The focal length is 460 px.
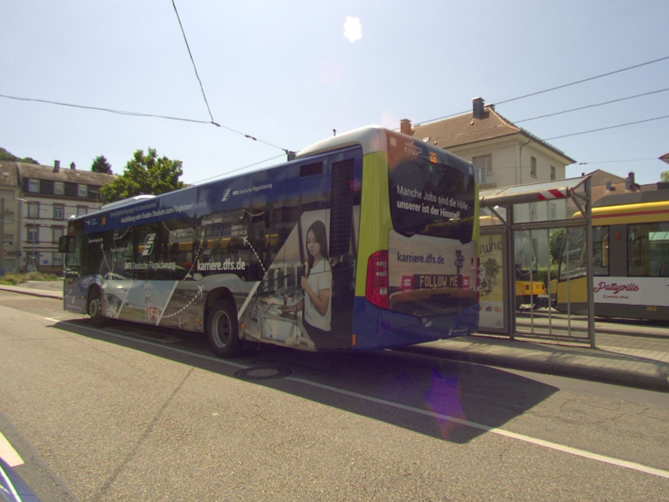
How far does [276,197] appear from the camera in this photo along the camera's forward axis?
658 cm

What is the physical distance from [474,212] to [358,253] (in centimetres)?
241

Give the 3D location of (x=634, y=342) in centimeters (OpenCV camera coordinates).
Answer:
(581, 172, 844)

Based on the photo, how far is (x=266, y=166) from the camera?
682 centimetres

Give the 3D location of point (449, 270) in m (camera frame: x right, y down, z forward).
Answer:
(1.58, 0.25, 6.14)

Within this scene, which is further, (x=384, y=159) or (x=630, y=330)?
(x=630, y=330)

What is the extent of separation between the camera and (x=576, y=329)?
33.0 feet

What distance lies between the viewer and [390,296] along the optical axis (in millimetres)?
5279

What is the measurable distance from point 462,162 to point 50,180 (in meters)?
75.8

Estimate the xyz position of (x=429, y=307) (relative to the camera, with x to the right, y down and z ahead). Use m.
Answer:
(1.21, 0.70, 5.69)

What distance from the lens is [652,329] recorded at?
31.2 feet

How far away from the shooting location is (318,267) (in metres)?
5.82

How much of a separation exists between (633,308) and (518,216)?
16.4 ft

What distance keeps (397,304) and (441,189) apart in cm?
174

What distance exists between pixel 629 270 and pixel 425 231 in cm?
764

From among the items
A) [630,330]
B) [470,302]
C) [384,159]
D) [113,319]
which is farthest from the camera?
[113,319]

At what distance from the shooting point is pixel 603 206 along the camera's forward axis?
11483mm

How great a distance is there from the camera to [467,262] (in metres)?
6.50

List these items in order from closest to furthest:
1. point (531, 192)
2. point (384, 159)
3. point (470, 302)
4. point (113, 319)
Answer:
point (384, 159), point (470, 302), point (531, 192), point (113, 319)

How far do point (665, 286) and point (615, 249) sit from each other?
53.7 inches

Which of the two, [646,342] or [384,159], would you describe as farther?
[646,342]

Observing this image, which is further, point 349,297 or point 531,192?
point 531,192

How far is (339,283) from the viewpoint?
5623 millimetres
